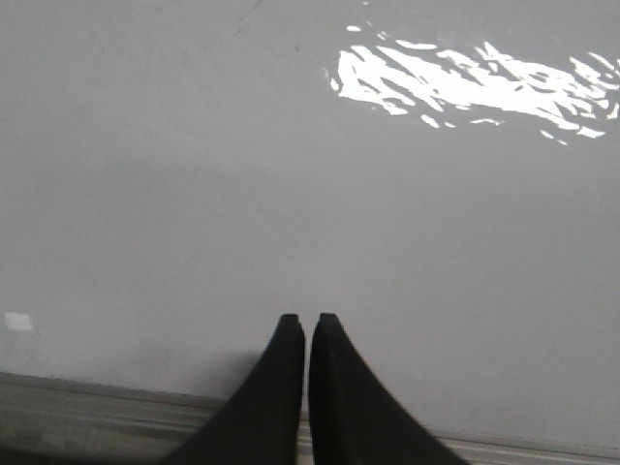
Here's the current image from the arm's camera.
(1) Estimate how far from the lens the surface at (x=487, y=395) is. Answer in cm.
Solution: Roughly 15.0 centimeters
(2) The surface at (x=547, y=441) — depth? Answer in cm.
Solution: Roughly 14.9 centimeters
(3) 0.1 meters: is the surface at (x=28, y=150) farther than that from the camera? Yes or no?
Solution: Yes
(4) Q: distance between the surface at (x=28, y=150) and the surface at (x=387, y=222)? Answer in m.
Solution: Roughly 0.114 meters
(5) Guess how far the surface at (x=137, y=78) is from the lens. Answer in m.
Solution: Roughly 0.154 meters
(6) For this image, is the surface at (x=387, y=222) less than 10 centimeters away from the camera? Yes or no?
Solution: No
